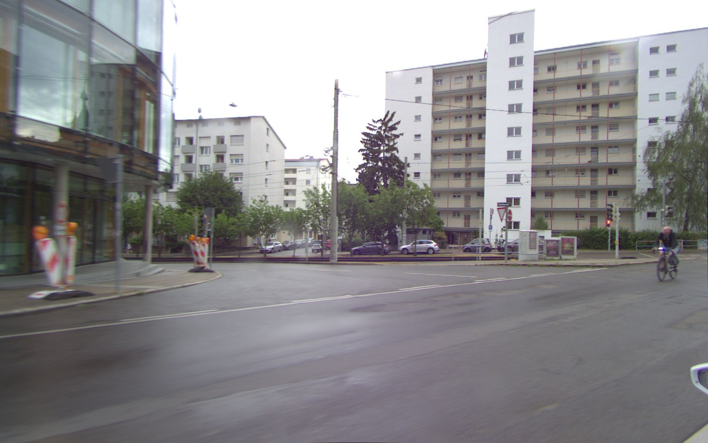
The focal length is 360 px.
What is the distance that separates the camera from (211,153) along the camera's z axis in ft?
183

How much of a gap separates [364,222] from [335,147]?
1175cm

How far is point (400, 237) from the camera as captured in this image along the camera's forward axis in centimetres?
4521

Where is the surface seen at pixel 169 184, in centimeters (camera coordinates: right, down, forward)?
(-856, -177, 1663)

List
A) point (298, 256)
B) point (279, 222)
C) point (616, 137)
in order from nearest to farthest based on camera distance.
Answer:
point (298, 256) → point (279, 222) → point (616, 137)

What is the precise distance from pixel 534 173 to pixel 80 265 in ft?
170

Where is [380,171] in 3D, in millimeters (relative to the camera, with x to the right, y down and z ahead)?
(3086, -6679, 47528)

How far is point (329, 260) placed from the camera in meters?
23.2

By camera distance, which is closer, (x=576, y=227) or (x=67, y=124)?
(x=67, y=124)

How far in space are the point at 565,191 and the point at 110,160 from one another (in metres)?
52.7

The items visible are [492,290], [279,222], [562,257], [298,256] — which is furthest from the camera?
[279,222]

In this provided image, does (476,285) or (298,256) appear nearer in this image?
(476,285)

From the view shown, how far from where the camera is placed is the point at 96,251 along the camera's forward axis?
15814mm

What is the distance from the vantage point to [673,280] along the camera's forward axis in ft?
33.3

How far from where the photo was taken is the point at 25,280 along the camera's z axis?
354 inches

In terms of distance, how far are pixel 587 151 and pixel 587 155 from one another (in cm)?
55

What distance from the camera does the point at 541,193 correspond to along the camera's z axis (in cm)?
4997

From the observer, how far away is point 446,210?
2144 inches

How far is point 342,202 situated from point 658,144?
1572 inches

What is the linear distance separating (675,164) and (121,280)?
157 feet

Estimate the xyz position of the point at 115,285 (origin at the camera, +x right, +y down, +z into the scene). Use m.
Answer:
(-5.65, 1.37, 8.52)

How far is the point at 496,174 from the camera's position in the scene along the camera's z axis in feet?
147

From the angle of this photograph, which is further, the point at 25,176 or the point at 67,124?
the point at 25,176
